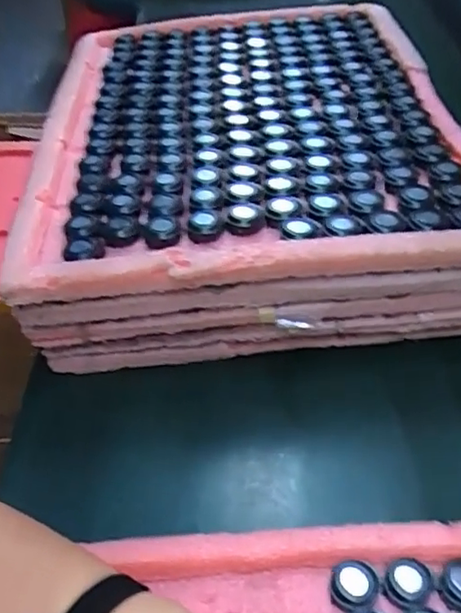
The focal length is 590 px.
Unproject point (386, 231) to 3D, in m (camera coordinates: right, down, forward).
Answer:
(0.113, -0.054, 0.425)

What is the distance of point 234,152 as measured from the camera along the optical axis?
52.4 centimetres

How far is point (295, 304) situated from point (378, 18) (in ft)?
1.68

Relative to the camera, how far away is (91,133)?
1.894ft

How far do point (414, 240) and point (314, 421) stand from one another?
0.597 ft

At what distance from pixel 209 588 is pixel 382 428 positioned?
0.738 ft

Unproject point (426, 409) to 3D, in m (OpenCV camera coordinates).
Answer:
(0.176, 0.093, 0.517)

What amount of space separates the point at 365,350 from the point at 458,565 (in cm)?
20.4

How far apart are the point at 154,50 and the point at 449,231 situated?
46.5 cm

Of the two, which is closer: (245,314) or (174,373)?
(245,314)

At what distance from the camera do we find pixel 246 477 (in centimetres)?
53.2

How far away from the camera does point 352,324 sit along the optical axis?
471mm

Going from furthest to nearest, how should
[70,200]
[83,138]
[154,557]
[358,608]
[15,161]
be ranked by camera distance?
[15,161]
[83,138]
[70,200]
[154,557]
[358,608]

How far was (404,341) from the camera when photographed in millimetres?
500

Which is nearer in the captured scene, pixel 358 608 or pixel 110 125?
pixel 358 608

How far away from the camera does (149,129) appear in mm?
579

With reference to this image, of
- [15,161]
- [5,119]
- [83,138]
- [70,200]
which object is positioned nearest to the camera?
[70,200]

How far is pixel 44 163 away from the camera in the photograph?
0.54 m

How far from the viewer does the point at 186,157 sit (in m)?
0.52

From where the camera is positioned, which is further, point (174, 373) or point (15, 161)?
point (15, 161)

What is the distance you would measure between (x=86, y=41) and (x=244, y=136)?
37.7cm

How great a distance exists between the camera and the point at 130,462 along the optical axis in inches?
21.94

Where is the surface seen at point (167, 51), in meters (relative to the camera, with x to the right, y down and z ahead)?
(-0.071, -0.290, 0.701)
